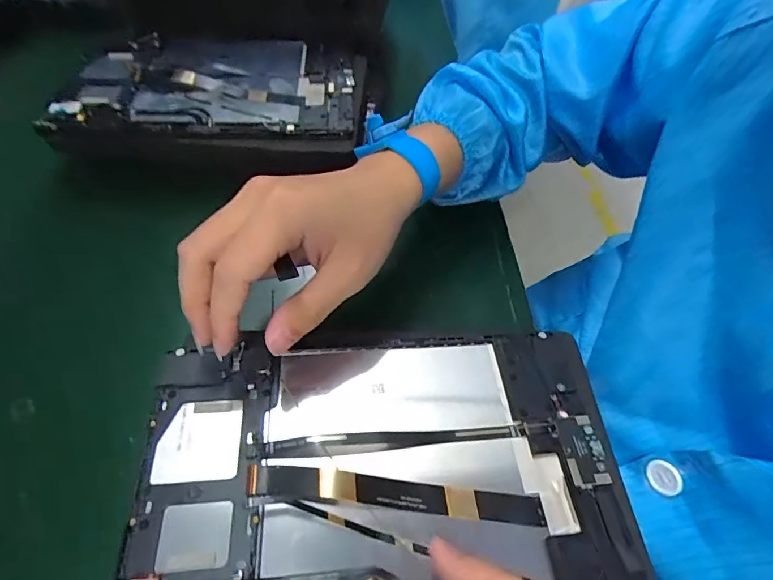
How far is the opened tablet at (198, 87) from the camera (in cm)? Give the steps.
Endpoints: (49, 101), (364, 112)
True size: about 26.9 cm
Size in pixels = sqrt((364 - 49)^2 + (112 - 101)^2) = 315 px
Focal length: about 440 px
Distance from the camera = focal length * true size / size in pixels = 440 * 26.9 / 315 = 37.6 cm
